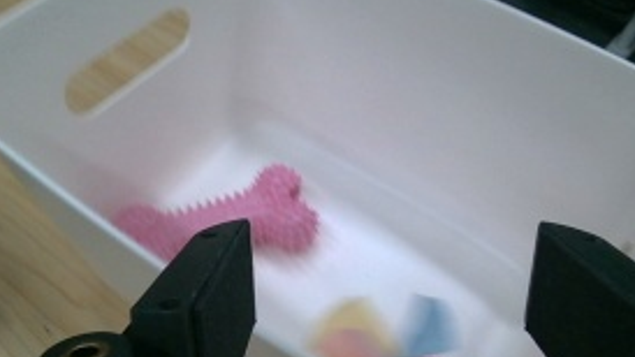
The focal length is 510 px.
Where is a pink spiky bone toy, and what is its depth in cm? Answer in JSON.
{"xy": [267, 205], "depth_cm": 29.9}
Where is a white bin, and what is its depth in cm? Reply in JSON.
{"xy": [462, 128], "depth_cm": 28.1}
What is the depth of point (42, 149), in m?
0.234
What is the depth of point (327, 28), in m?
0.287
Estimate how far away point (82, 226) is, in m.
0.177
